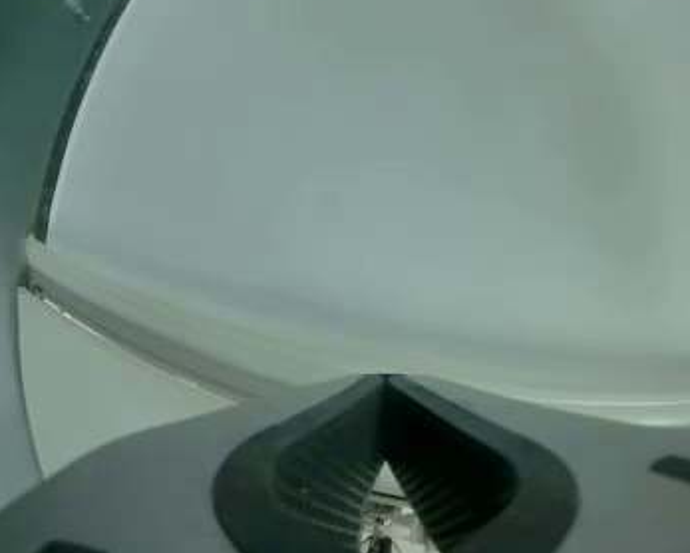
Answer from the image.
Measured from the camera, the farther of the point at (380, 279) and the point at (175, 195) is the point at (175, 195).
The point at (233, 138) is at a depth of 17.3 inches.
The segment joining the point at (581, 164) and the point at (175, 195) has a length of 25.0 inches.
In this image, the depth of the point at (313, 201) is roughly 16.2 inches.
